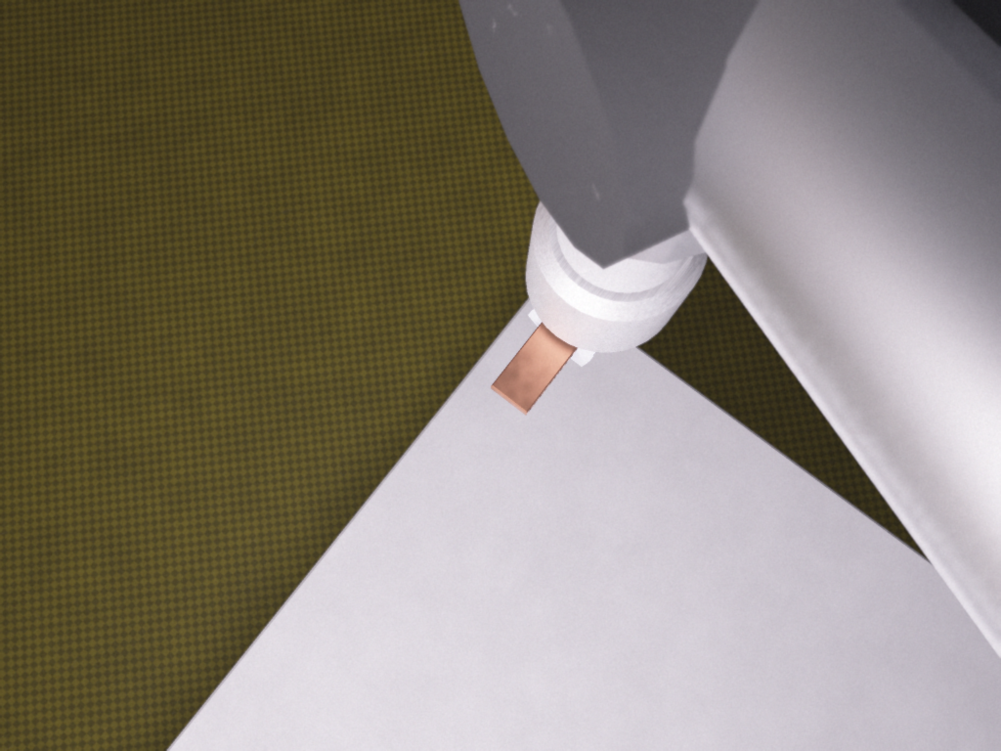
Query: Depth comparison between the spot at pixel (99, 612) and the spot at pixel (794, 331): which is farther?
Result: The spot at pixel (99, 612).
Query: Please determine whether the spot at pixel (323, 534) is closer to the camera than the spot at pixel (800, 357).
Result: No.
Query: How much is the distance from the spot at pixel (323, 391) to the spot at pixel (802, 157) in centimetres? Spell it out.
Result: One hundred forty-seven centimetres.
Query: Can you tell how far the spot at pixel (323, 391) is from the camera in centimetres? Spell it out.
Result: One hundred fifty-eight centimetres.
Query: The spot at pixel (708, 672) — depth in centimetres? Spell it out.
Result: Seventy-three centimetres.
